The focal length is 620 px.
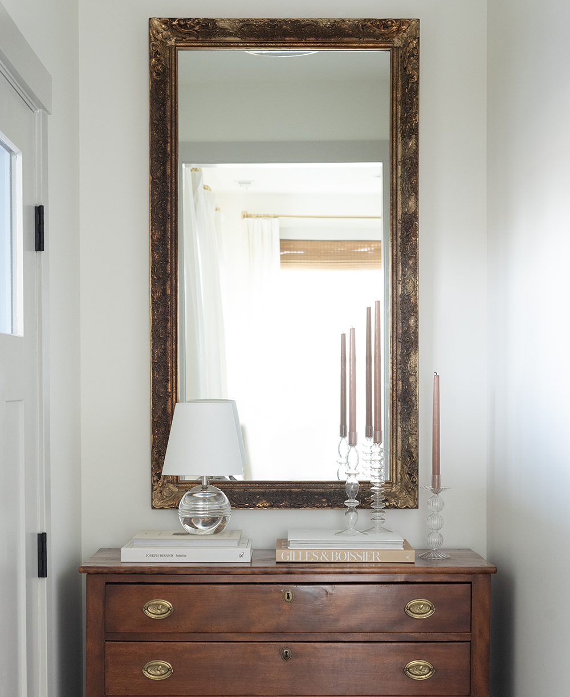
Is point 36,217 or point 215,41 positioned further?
point 215,41

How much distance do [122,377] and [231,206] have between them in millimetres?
660

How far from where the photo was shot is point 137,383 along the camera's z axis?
2016 millimetres

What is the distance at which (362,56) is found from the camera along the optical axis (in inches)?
79.4

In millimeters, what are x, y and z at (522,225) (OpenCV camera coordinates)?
(672, -348, 1747)

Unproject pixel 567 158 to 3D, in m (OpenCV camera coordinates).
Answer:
(0.67, -0.45, 1.45)

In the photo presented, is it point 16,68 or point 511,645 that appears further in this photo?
point 511,645

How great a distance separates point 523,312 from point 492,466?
530mm

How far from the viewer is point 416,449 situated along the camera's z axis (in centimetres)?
199

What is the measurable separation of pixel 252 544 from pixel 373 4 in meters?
1.81

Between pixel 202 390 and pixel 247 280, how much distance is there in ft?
1.27

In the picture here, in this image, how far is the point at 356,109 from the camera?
2016 millimetres

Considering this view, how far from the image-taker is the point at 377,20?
1.99 metres

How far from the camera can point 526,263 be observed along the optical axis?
1.71 m

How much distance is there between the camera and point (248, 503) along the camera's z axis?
1.97 meters

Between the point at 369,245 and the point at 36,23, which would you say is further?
the point at 369,245

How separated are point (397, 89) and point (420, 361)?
2.91 ft

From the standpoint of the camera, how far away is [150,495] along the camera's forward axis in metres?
2.01

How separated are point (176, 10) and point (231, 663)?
2.01 metres

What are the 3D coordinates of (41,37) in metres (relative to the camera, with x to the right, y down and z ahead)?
(-0.65, -0.84, 1.66)

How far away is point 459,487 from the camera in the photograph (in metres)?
2.02
